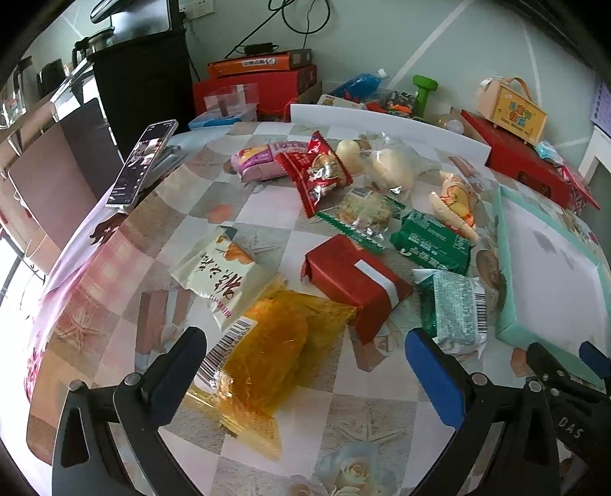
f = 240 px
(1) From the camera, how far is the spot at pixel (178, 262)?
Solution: The spot at pixel (178, 262) sits about 199 mm away.
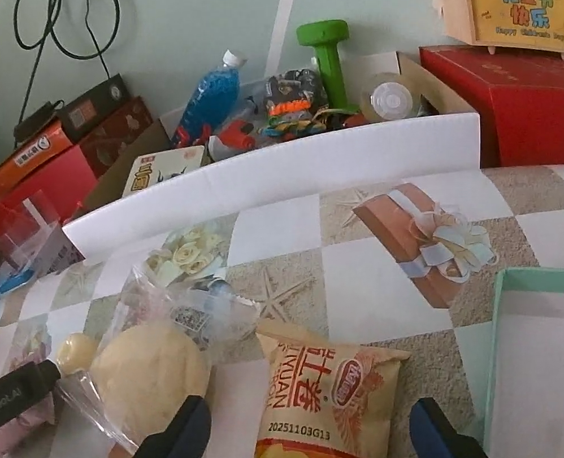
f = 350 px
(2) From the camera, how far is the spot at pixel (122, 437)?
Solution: The spot at pixel (122, 437) sits about 131 mm away.
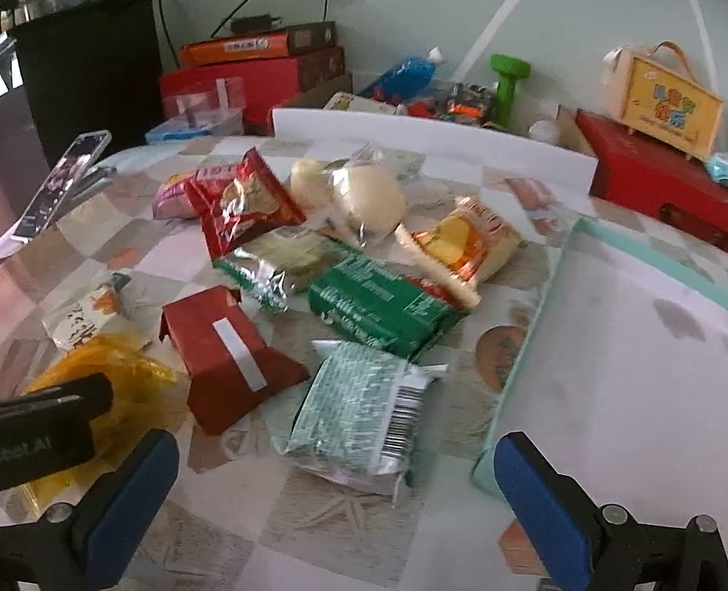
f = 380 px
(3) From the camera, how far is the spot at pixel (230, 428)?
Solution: The spot at pixel (230, 428) sits about 171 mm away.
